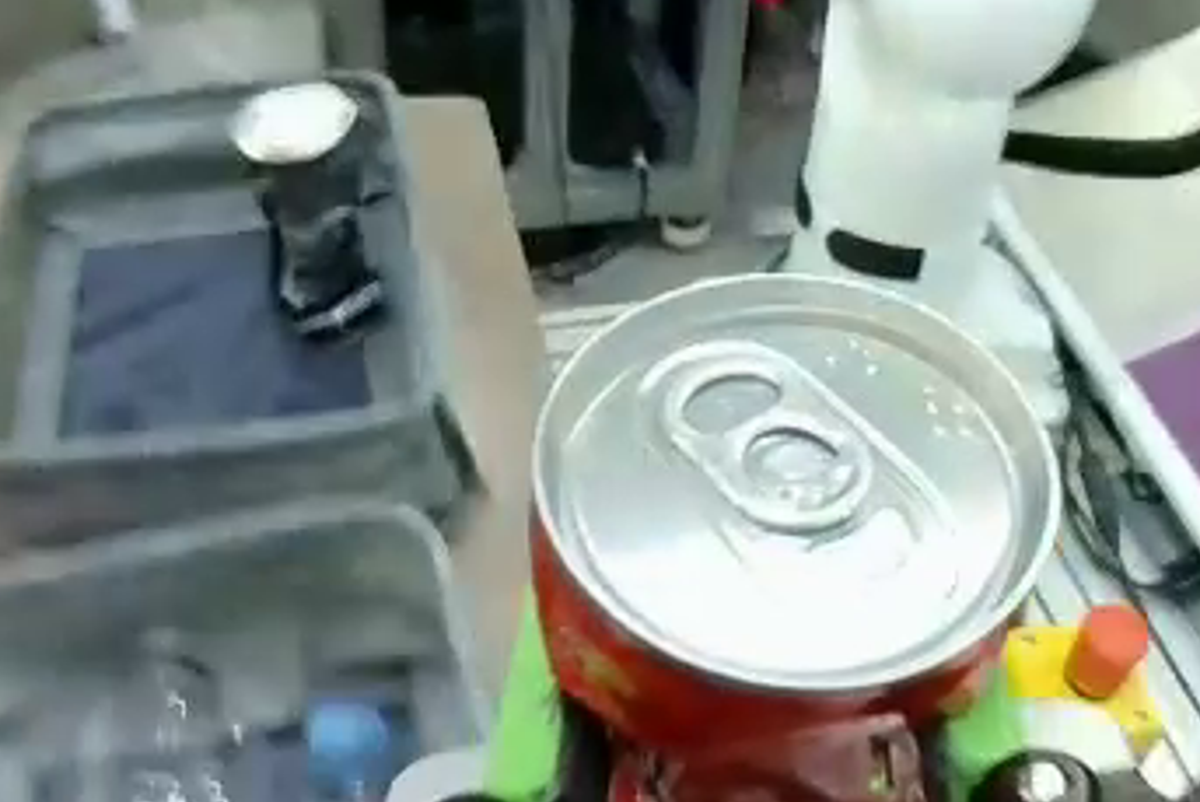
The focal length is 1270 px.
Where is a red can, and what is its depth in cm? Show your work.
Location: (795, 488)
Edge pixels: (534, 547), (958, 703)
Size in pixels = sqrt((958 - 534)^2 + (703 - 547)^2) = 452 px
Actual size ≈ 4.1 cm
Distance = focal length * actual size / size in pixels = 1270 * 4.1 / 452 = 11.5 cm
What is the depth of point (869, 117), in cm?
66.8
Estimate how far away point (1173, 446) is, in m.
0.775
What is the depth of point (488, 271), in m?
0.703
